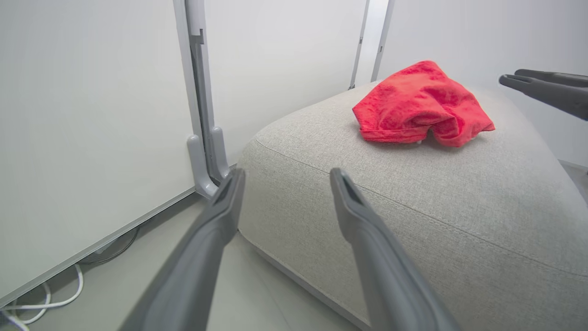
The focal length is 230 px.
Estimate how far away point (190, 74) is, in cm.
56.5
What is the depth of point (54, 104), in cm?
36.7
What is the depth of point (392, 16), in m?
1.259
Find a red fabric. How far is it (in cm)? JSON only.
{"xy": [417, 102], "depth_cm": 32.1}
